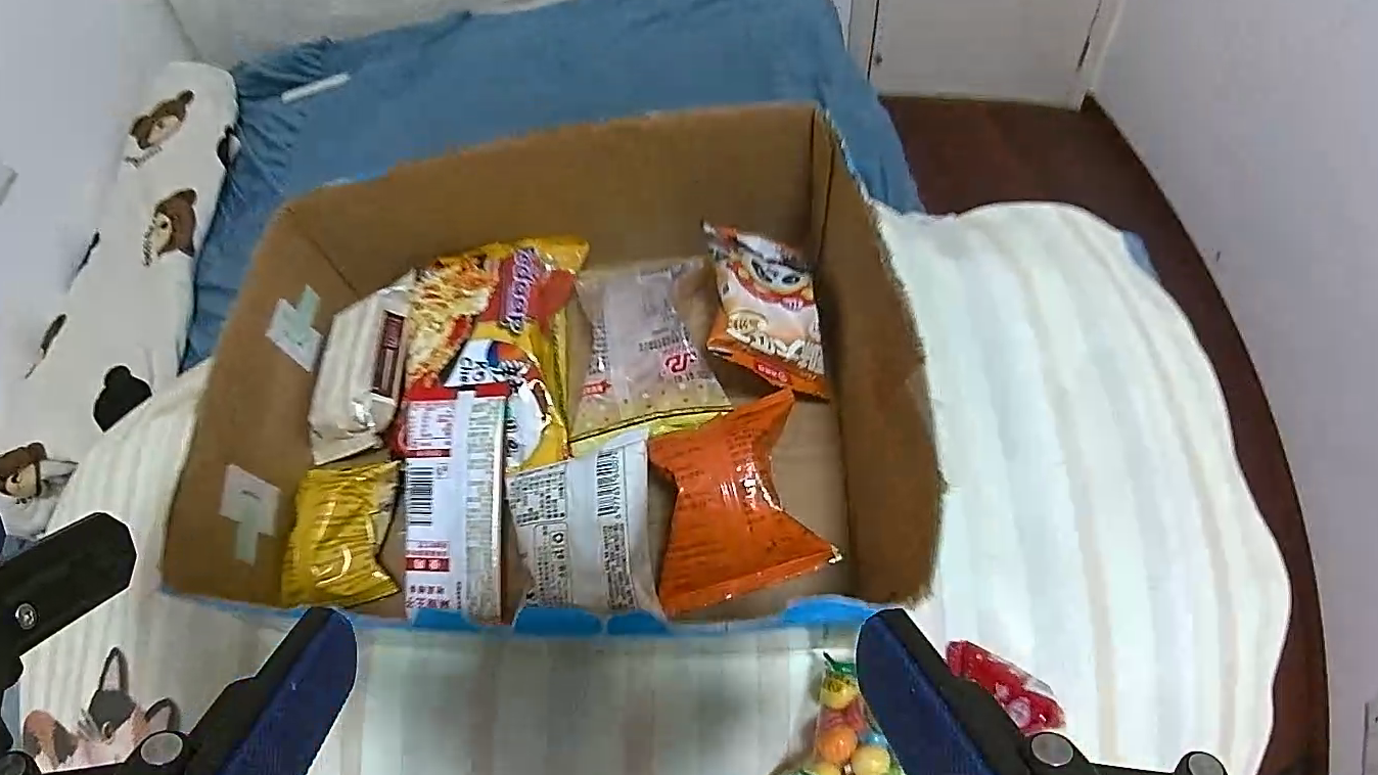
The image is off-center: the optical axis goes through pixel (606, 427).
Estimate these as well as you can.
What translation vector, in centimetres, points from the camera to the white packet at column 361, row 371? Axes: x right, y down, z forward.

-14.7, -3.9, 37.4

